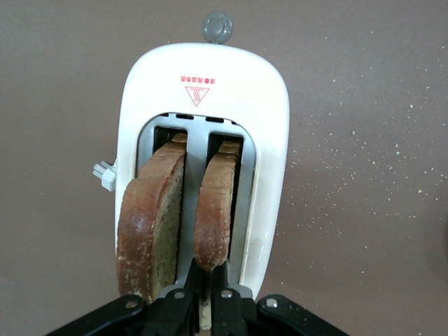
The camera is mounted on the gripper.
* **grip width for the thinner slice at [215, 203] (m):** 0.018
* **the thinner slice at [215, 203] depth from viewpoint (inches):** 5.4
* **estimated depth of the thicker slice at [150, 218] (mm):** 133
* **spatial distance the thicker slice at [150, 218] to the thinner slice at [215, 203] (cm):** 3.3
